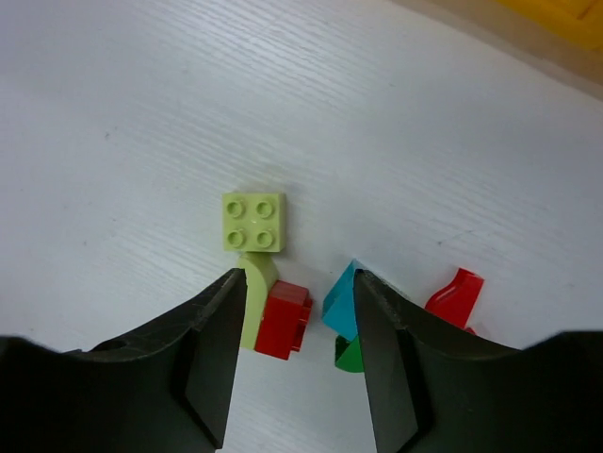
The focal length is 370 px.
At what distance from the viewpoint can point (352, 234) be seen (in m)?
0.212

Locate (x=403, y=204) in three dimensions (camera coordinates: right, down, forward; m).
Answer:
(0.059, -0.012, 0.207)

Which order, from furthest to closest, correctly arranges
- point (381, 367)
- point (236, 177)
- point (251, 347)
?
1. point (236, 177)
2. point (251, 347)
3. point (381, 367)

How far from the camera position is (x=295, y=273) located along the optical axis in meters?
0.219

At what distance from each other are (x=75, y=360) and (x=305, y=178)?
17.6 centimetres

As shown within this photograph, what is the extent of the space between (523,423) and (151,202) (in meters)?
0.217

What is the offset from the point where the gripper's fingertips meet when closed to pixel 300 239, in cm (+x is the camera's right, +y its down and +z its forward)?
(0.1, -1.3, 6.7)

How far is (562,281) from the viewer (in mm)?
203

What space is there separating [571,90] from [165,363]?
227 mm

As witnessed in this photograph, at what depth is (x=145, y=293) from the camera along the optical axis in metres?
0.231

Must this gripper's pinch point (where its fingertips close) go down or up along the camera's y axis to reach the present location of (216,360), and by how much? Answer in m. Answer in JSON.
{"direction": "down", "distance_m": 0.018}

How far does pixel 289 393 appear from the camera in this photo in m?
0.229

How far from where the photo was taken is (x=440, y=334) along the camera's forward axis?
0.080m

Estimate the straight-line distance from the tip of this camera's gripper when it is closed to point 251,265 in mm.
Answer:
47

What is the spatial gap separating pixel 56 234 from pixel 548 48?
0.989 ft

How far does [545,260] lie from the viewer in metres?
0.202

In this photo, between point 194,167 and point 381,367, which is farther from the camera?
point 194,167

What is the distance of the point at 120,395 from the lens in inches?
2.07

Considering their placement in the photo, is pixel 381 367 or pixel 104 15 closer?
pixel 381 367

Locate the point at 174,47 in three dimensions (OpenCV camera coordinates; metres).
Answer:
(-0.070, -0.101, 0.209)

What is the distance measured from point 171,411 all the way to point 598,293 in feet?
0.754

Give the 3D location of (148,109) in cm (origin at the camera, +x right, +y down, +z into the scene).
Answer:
(-8.8, -6.7, 21.6)

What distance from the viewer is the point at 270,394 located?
0.230m

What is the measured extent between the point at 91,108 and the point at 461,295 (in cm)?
23.6

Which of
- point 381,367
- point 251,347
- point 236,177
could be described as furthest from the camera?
point 236,177

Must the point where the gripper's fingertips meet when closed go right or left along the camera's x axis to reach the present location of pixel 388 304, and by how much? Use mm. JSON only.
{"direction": "right", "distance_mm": 25}
